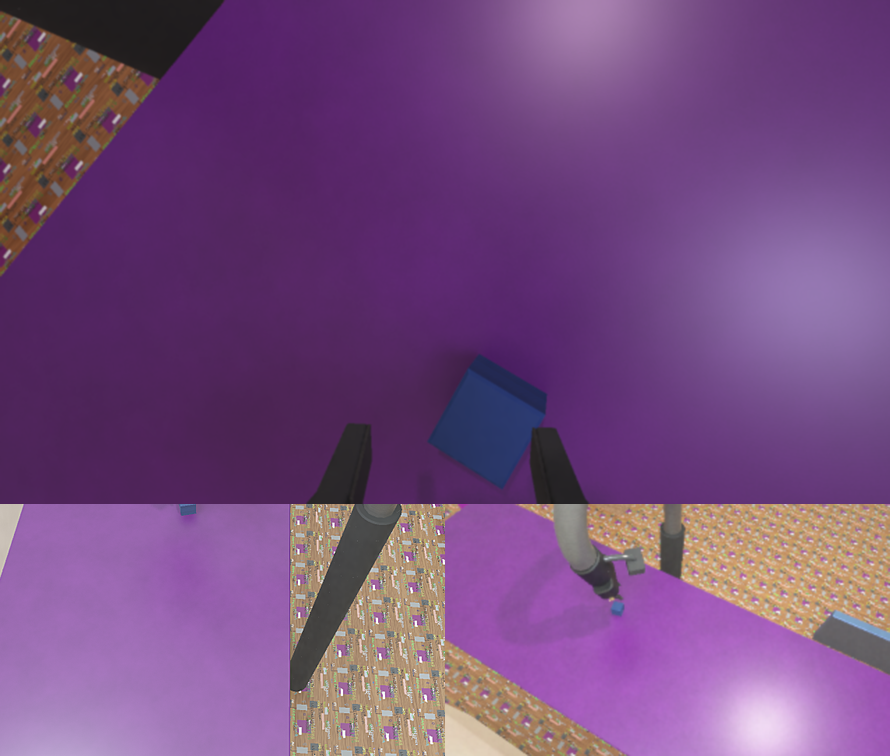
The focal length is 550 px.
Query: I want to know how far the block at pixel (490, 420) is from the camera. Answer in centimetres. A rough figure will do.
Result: 18
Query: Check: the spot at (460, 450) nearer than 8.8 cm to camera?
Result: Nope
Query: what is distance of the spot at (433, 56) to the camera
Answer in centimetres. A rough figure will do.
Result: 22
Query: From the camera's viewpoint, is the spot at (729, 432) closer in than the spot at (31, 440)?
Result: Yep
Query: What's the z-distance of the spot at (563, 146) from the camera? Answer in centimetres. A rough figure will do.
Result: 21
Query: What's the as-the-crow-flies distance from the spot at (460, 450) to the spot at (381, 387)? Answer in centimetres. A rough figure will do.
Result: 5
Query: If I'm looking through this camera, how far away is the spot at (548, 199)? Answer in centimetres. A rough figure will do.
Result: 21
